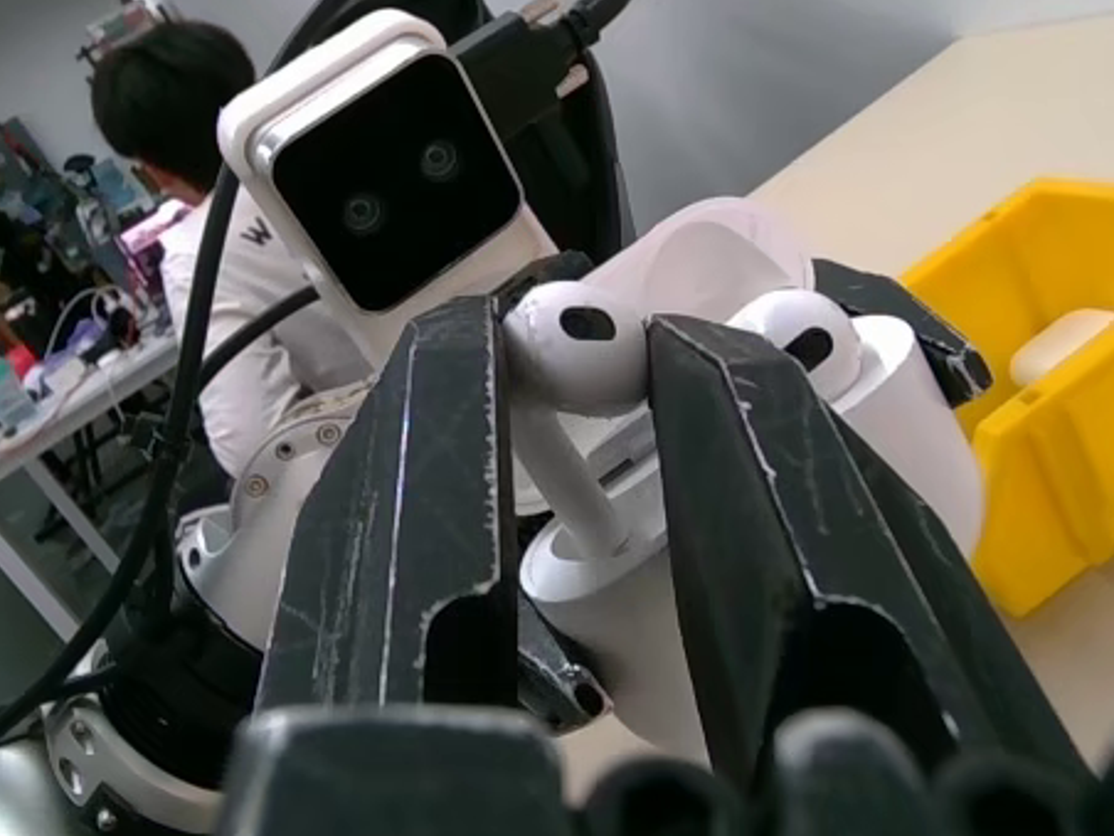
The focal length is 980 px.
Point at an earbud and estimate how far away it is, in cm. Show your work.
Position in the image: (804, 324)
Edges: (760, 296), (859, 374)
Apparent size = √((859 - 760)² + (374 - 296)²) = 126 px
Real size ≈ 1.5 cm
Distance = focal length · real size / apparent size = 980 · 1.5 / 126 = 11.7 cm
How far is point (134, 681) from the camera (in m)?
0.250
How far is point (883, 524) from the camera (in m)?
0.065
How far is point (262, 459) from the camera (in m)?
0.251
